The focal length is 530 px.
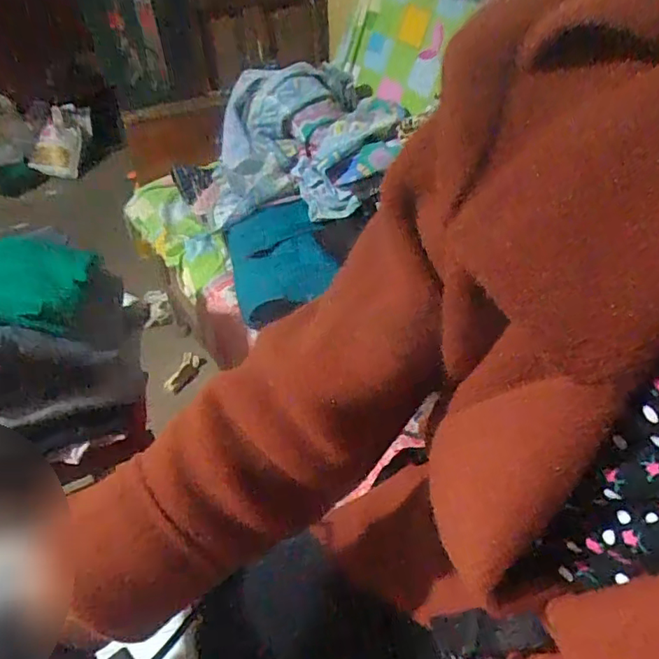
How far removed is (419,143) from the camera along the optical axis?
0.754 ft

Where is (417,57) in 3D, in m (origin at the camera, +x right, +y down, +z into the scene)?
(0.186, -0.577, 1.127)

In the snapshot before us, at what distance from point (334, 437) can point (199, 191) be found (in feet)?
3.206

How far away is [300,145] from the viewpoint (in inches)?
42.75

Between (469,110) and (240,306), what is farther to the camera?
(240,306)

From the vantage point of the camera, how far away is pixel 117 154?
1892 mm

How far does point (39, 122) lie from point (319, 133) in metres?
1.788

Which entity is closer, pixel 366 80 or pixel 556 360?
pixel 556 360

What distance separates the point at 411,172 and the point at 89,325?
51.5 centimetres

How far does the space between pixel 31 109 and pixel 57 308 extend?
6.507ft

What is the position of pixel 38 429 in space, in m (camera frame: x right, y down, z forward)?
(-0.360, 0.124, 0.658)

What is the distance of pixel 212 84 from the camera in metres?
1.169

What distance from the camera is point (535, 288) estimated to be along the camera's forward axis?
0.669ft

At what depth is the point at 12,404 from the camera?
637mm

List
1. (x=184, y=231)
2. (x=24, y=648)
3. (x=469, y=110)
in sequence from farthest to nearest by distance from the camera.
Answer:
(x=184, y=231)
(x=24, y=648)
(x=469, y=110)

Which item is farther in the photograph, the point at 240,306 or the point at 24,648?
the point at 240,306

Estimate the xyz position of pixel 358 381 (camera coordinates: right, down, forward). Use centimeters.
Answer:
(1.4, 2.6, 26.1)

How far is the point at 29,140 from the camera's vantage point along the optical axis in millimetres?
2427

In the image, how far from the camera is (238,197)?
104.4 cm

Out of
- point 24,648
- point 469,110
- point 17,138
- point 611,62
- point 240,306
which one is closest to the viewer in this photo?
point 611,62

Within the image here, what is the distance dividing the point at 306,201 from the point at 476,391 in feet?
2.696

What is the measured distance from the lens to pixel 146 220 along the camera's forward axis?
1.178 metres

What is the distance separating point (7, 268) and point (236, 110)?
67.2 centimetres
